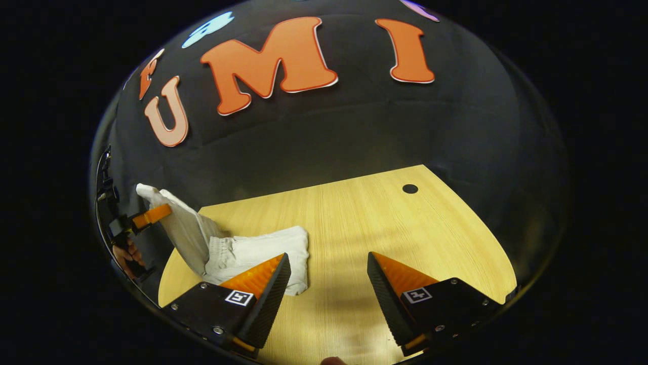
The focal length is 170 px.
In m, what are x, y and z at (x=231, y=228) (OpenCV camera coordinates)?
(-0.370, 0.190, 0.545)

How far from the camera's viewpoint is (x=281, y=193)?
0.682m

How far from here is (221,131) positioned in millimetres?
447

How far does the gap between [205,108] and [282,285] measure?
591 millimetres

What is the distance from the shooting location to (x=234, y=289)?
75 mm

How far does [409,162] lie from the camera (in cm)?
59.6

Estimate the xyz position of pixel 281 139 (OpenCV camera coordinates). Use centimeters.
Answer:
(-14.2, -17.6, 49.8)

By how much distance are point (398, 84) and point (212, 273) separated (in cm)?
84.1

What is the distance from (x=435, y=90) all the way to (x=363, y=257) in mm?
627

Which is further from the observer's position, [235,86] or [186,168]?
[186,168]

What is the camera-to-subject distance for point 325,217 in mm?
501

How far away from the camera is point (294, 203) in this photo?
60.3cm

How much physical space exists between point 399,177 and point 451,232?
1.070 feet

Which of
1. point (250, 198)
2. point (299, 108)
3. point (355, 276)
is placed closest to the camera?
point (355, 276)

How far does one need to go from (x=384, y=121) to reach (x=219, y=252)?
0.700 m

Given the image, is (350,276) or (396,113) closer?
(350,276)

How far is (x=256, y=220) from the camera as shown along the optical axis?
559 millimetres

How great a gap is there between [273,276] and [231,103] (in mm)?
524

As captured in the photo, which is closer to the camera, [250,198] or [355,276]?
[355,276]

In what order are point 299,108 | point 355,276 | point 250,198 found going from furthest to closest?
point 250,198 → point 299,108 → point 355,276

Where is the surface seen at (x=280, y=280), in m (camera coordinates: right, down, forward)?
(-0.035, 0.085, 0.106)

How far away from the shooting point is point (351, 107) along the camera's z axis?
0.431 metres

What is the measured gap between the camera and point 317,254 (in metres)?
0.388
